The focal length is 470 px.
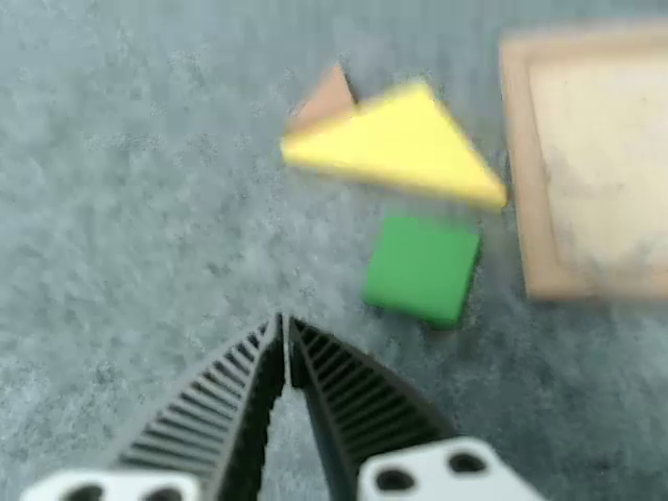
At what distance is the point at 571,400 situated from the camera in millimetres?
157

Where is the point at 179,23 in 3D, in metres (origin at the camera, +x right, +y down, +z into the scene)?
(-0.087, -0.132, 0.263)

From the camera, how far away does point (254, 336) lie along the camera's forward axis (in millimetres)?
115

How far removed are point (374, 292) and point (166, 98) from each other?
0.157 metres

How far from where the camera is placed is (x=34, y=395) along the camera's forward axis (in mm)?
201

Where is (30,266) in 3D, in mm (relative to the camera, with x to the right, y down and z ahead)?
(-144, 3, 224)

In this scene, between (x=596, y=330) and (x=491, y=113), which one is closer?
(x=596, y=330)

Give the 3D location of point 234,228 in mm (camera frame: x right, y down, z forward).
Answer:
(-45, -15, 209)

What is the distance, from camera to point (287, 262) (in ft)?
0.648

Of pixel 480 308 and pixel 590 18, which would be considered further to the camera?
pixel 590 18

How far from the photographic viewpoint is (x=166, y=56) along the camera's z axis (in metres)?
0.255

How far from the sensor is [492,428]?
159 millimetres

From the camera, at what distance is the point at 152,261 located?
0.694 feet

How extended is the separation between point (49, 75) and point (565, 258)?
28.5 centimetres

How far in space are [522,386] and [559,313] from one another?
2.9 cm

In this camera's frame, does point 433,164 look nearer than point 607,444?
No

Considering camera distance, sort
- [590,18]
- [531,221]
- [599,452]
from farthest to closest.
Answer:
[590,18] → [531,221] → [599,452]

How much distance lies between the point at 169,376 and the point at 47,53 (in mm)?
215

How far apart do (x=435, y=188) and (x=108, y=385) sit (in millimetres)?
158

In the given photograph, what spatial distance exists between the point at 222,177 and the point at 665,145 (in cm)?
18.3

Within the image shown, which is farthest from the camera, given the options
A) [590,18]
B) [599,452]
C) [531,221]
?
[590,18]

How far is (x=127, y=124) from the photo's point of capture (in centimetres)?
24.4

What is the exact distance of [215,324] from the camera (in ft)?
0.639
